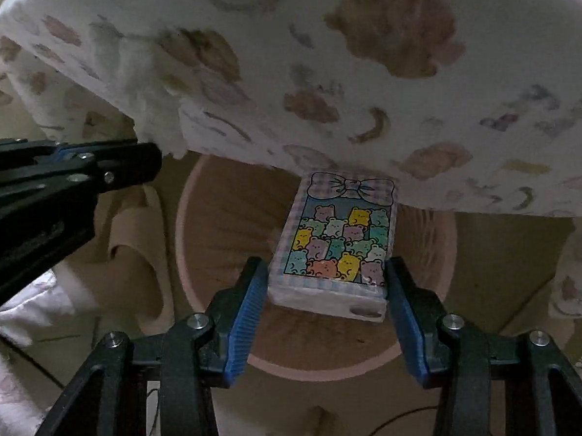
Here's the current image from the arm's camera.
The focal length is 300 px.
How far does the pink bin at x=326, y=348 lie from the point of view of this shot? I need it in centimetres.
About 24.8 cm.
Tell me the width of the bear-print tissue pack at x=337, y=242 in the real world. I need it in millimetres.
It measures about 52 mm.
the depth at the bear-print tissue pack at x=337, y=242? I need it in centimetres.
I'd estimate 13.2 cm.
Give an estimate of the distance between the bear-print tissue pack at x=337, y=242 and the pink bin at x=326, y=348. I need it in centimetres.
roughly 16.9 cm
